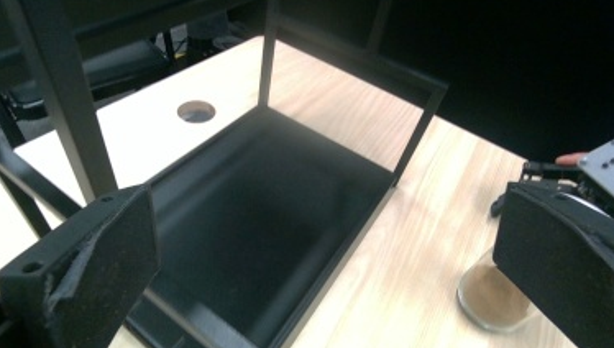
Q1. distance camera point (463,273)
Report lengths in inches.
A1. Approx. 13.2 in.

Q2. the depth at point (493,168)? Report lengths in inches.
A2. Approx. 17.9 in.

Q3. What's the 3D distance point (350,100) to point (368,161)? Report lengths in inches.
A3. Approx. 5.4 in.

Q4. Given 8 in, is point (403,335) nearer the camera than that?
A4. Nope.

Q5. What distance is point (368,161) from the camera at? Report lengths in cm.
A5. Approx. 40.6 cm.

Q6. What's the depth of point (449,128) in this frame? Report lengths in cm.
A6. Approx. 50.3 cm.

